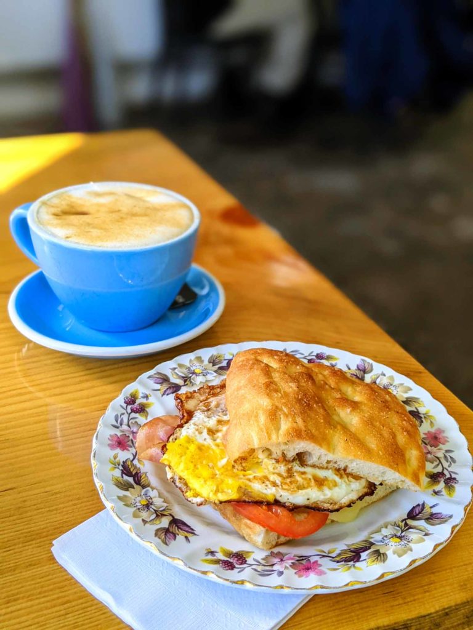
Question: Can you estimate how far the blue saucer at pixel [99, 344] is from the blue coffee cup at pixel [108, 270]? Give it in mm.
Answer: about 57 mm

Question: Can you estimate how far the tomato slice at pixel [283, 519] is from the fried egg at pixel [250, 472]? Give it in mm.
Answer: about 33 mm

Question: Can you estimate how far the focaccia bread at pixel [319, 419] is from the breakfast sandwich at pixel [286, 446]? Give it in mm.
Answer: about 23 mm

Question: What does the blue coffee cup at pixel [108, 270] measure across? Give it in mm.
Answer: about 111 mm

